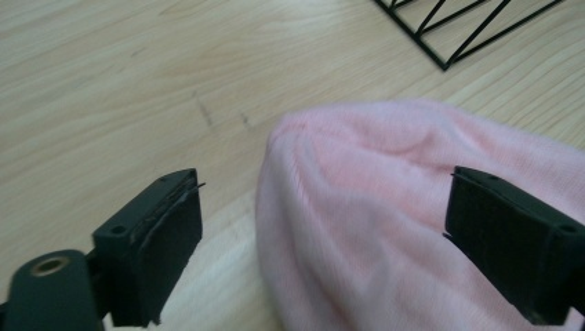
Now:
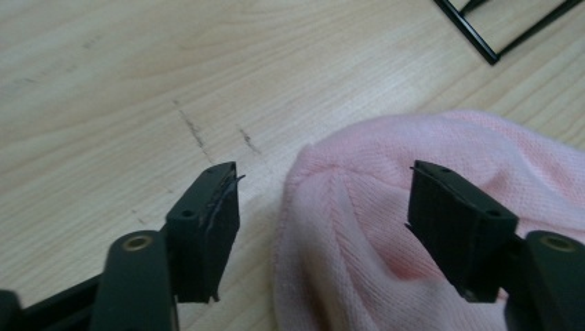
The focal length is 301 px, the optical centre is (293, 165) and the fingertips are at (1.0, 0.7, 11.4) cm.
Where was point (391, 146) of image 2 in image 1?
[348, 114]
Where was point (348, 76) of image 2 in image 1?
[327, 78]
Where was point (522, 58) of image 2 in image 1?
[470, 66]
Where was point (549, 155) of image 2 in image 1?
[476, 126]
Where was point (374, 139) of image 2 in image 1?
[336, 111]
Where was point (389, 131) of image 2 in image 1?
[349, 106]
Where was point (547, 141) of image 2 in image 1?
[476, 118]
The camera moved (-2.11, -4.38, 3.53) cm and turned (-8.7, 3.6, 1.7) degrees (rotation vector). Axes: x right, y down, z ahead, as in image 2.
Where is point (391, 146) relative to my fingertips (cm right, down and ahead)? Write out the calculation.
In image 1: (348, 114)
Lens distortion: small
With the camera's turn undone = (348, 114) rotated by (8.7, -3.6, -1.7) degrees = (328, 65)
Shift in y = 65 - 146 = -81 px
Pixels from centre = 65 - 165 = -100 px
Depth = (focal length * move down - pixels from centre * move ahead) / shift = (301 * (-4.38) - (-100) * 3.53) / (-81) = (-1318.38 - (-353)) / (-81) = -965.38 / (-81) = 11.9 cm
Right of the camera = (x - centre x) * depth / focal length = (391 - 293) * 11.9 / 301 = 3.9 cm
Down from the camera = (y - centre y) * depth / focal length = (146 - 165) * 11.9 / 301 = -0.8 cm
From the fingertips = (right, down, depth) - fingertips = (3.9, -0.8, 11.9) - (1.0, 0.7, 11.4) = (2.9, -1.5, 0.5) cm
Between the fingers? maybe
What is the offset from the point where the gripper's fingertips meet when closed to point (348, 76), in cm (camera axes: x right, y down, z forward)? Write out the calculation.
In image 1: (327, 78)
Lens distortion: small
With the camera's turn undone = (327, 78) rotated by (8.7, -3.6, -1.7) degrees = (306, 26)
Shift in y = 26 - 76 = -50 px
Pixels from centre = 26 - 165 = -139 px
Depth = (focal length * move down - pixels from centre * move ahead) / shift = (301 * (-4.38) - (-139) * 3.53) / (-50) = (-1318.38 - (-490.67)) / (-50) = -827.71 / (-50) = 16.6 cm
Right of the camera = (x - centre x) * depth / focal length = (348 - 293) * 16.6 / 301 = 3.0 cm
Down from the camera = (y - centre y) * depth / focal length = (76 - 165) * 16.6 / 301 = -4.9 cm
From the fingertips = (right, down, depth) - fingertips = (3.0, -4.9, 16.6) - (1.0, 0.7, 11.4) = (2.0, -5.6, 5.2) cm
Between the fingers? no
